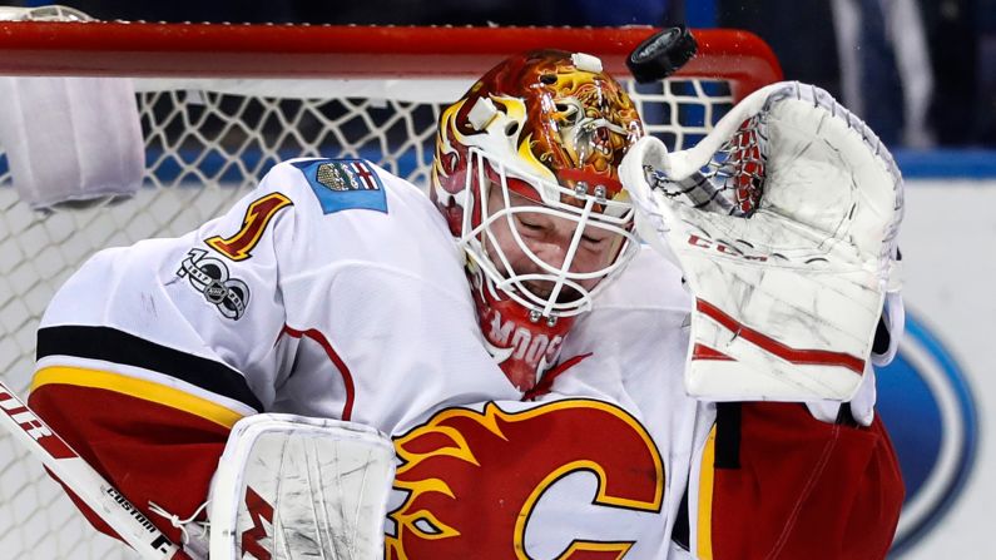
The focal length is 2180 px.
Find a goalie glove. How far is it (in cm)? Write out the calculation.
Location: (776, 243)
Opposite edges: (761, 90), (791, 399)
Size in pixels = √((791 − 761)² + (399 − 90)²) = 310 px
Physical size ≈ 30.8 cm
Depth = focal length × physical size / size in pixels = 2180 × 30.8 / 310 = 216.6 cm
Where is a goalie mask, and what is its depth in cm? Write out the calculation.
Location: (536, 198)
Opposite edges: (524, 388), (546, 50)
Size in pixels = √((546 − 524)² + (388 − 50)²) = 339 px
Physical size ≈ 36.4 cm
Depth = focal length × physical size / size in pixels = 2180 × 36.4 / 339 = 234.1 cm
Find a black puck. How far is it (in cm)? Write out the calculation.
Location: (662, 54)
Opposite edges: (630, 72), (692, 36)
Size in pixels = √((692 − 630)² + (72 − 36)²) = 72 px
Physical size ≈ 7.4 cm
Depth = focal length × physical size / size in pixels = 2180 × 7.4 / 72 = 224.1 cm
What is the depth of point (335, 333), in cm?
230.9
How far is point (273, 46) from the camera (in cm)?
247.3
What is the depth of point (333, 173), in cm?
236.4
